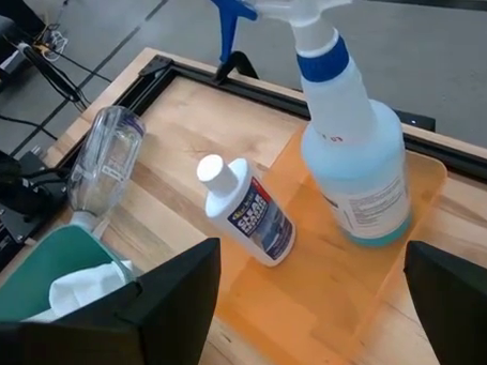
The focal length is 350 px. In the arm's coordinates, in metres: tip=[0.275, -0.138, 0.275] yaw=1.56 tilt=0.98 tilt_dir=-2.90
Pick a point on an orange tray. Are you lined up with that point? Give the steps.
Orange tray: at (314, 310)
Going straight down, the gripper lands at: (395, 364)
Offset right in the picture ~ -0.079 m
Offset up in the picture ~ 0.058 m
Picture right, in the arm's axes = (cos(yaw), sin(yaw)) = (cos(1.56), sin(1.56)) = (0.011, 1.000)
Picture up, in the arm's axes = (-sin(yaw), cos(yaw)) = (-1.000, 0.011)
Move = offset right * picture right + offset up * picture up = -0.079 * (0.011, 1.000) + 0.058 * (-1.000, 0.011) = (-0.059, -0.078) m
Goal = tip + move = (0.275, -0.138) + (-0.059, -0.078) = (0.216, -0.216) m
Distance to move = sqrt((-0.059)**2 + (-0.078)**2) = 0.098 m
Lined up (within 0.02 m)? 0.098 >= 0.02, so no
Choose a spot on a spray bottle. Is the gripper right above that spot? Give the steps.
Spray bottle: at (351, 161)
Going straight down, the gripper lands at: (395, 364)
Offset right in the picture ~ 0.003 m
Offset up in the picture ~ 0.127 m
Picture right, in the arm's axes = (cos(yaw), sin(yaw)) = (cos(1.56), sin(1.56)) = (0.011, 1.000)
Picture up, in the arm's axes = (-sin(yaw), cos(yaw)) = (-1.000, 0.011)
Move = offset right * picture right + offset up * picture up = 0.003 * (0.011, 1.000) + 0.127 * (-1.000, 0.011) = (-0.127, 0.004) m
Goal = tip + move = (0.275, -0.138) + (-0.127, 0.004) = (0.148, -0.134) m
Distance to move = sqrt((-0.127)**2 + 0.004**2) = 0.127 m
Lined up (within 0.02 m)? 0.127 >= 0.02, so no
